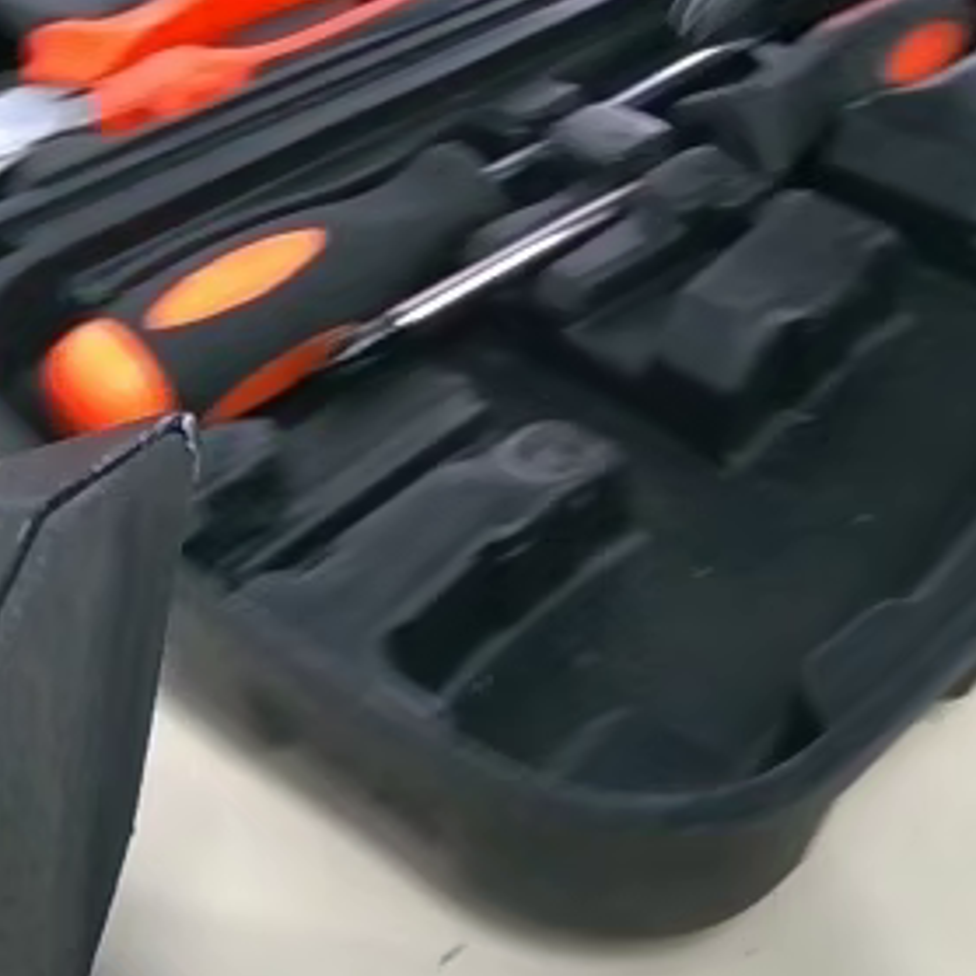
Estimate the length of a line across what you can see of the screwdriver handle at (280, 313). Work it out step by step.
Real span ~ 2.3 cm
Opposite edges: (238, 239), (314, 373)
Span in pixels = sqrt((314 - 238)**2 + (373 - 239)**2) = 154 px
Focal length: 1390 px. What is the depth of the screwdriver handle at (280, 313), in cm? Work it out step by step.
Depth = focal length * real span / span in pixels = 1390 * 2.3 / 154 = 20.8 cm
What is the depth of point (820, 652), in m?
0.155
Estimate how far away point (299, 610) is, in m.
0.153
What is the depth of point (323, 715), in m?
0.142
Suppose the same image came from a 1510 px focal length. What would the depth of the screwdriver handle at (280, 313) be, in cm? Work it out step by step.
Depth = focal length * real span / span in pixels = 1510 * 2.3 / 154 = 22.6 cm
